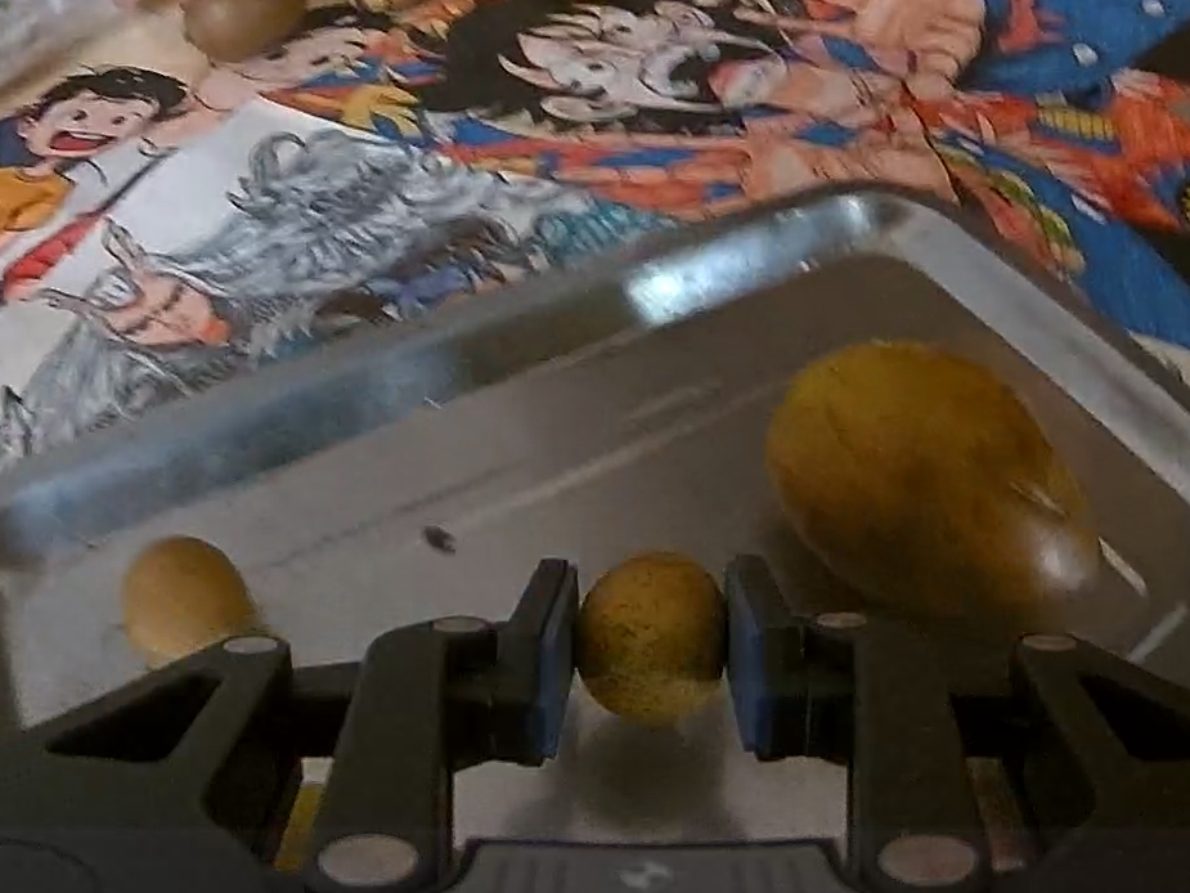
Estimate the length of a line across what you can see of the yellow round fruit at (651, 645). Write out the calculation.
Physical size ≈ 2.7 cm
Opposite edges: (651, 553), (651, 726)
Size in pixels = 726 - 553 = 173 px
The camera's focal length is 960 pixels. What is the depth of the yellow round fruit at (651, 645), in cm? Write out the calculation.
Depth = focal length × physical size / size in pixels = 960 × 2.7 / 173 = 15.0 cm
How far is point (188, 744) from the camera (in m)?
0.07
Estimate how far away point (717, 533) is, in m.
0.21
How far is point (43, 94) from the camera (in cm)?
37.1
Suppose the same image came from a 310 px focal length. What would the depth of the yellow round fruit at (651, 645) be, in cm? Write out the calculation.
Depth = focal length × physical size / size in pixels = 310 × 2.7 / 173 = 4.8 cm
